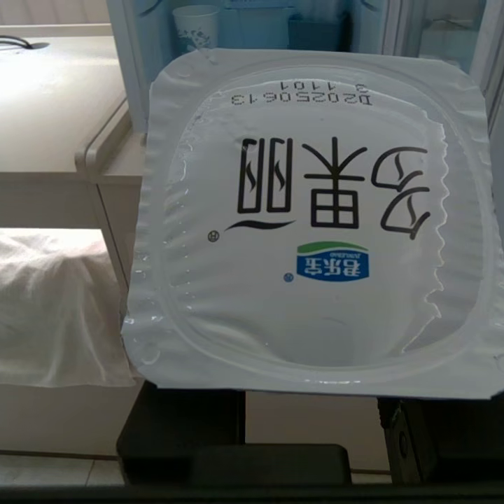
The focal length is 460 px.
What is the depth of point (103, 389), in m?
0.986
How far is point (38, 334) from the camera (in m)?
0.957
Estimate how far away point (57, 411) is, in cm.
106.2
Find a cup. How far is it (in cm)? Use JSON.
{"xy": [193, 30], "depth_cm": 70.1}
